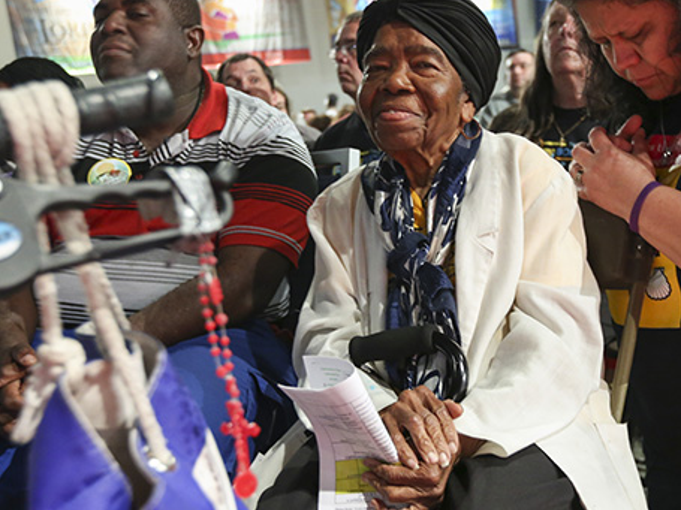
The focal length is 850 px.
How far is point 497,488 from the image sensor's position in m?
1.38

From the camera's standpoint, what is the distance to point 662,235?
131 cm

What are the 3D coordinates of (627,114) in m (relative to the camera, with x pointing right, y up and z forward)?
(0.55, 0.27, 1.61)

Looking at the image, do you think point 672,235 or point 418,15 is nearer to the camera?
point 672,235

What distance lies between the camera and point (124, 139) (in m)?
2.12

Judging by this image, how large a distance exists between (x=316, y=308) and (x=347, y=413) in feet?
1.71

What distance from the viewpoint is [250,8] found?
29.8ft

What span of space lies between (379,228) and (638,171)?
54 centimetres

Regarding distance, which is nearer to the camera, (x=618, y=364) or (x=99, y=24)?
(x=618, y=364)

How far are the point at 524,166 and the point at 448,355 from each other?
418mm

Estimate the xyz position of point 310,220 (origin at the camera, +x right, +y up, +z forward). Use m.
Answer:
(-0.06, 0.07, 1.84)

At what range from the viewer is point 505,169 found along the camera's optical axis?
5.43 feet

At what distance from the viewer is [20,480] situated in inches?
64.3

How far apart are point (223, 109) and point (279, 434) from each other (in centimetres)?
81

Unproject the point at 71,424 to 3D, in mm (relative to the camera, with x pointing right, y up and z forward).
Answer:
(-194, -123, 632)

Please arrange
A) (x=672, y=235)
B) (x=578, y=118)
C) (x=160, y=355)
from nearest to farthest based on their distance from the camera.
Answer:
(x=160, y=355) < (x=672, y=235) < (x=578, y=118)

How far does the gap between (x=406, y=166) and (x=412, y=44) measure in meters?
0.25

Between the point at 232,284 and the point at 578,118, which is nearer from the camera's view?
the point at 232,284

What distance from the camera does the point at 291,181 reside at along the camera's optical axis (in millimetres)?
1986

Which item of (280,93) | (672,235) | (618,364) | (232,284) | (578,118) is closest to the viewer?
(672,235)

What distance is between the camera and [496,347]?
5.20ft

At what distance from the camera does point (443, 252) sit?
1.63 m

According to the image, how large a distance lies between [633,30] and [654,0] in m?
0.06
